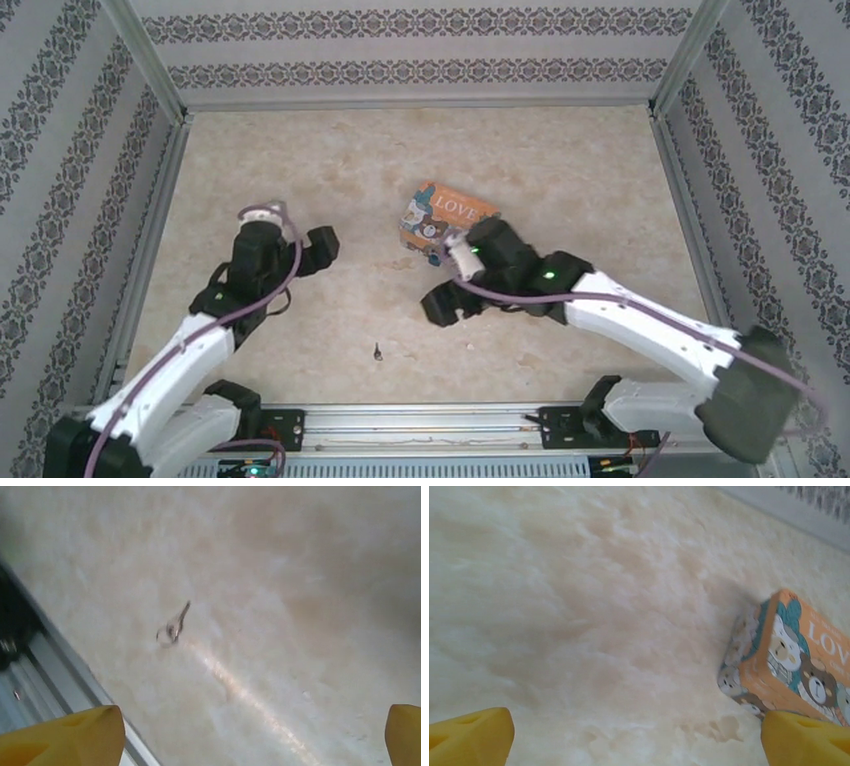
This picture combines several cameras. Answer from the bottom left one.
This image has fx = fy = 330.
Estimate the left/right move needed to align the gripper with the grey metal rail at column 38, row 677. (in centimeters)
20.9 centimeters left
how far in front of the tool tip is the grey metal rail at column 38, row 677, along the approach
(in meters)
0.181 meters
